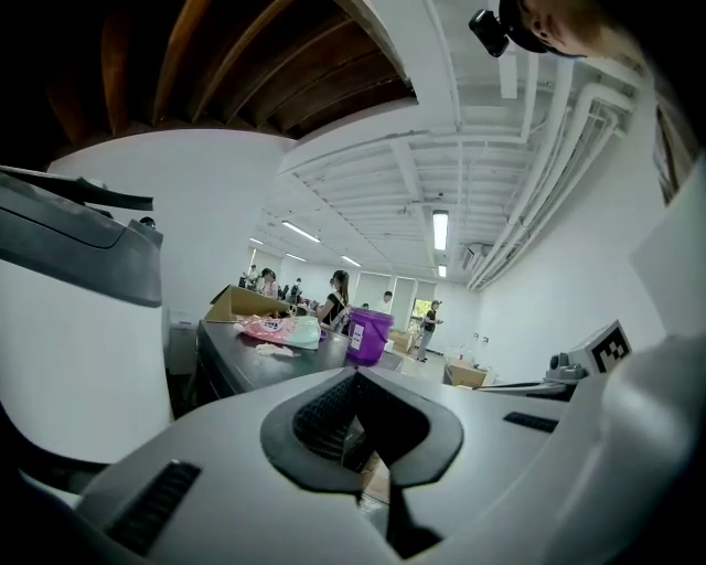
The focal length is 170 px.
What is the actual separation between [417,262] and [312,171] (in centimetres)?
359.2

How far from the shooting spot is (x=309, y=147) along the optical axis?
1.355 meters

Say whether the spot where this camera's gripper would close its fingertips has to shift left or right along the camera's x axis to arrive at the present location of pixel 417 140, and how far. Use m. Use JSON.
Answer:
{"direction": "right", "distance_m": 0.619}

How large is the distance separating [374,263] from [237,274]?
3511mm

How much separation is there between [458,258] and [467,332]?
1971 mm

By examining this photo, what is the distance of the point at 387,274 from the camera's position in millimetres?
4331

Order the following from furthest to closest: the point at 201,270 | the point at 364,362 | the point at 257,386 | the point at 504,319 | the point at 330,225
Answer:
the point at 330,225
the point at 504,319
the point at 201,270
the point at 364,362
the point at 257,386

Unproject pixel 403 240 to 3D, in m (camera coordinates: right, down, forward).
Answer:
(1.126, -1.033, 3.537)

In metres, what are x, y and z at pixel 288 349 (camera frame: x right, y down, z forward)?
(-0.188, 0.185, 0.461)

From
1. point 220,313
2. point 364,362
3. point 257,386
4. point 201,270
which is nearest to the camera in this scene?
point 257,386

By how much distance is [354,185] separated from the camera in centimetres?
220.2

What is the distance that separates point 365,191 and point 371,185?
163 mm

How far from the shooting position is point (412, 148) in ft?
4.443

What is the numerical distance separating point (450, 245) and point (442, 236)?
0.974 m

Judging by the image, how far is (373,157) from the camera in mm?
1607

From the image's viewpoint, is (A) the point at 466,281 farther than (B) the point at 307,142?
Yes

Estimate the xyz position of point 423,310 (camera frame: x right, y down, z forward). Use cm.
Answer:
(181.6, 61.6, 407.8)

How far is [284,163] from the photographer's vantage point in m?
1.642

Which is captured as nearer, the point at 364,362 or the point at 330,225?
the point at 364,362

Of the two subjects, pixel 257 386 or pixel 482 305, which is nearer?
pixel 257 386

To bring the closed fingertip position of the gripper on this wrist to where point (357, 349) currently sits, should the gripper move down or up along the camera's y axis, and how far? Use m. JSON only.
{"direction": "down", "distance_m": 0.162}

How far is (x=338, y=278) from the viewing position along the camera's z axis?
2.056m

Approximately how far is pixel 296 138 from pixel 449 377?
3.059 metres

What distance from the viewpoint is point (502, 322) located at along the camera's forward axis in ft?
7.615

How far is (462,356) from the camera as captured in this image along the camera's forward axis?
3215 mm

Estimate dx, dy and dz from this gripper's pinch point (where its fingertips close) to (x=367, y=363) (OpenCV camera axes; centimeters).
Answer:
(4.3, 19.8, 40.6)

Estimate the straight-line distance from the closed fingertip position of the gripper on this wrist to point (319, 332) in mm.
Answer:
458
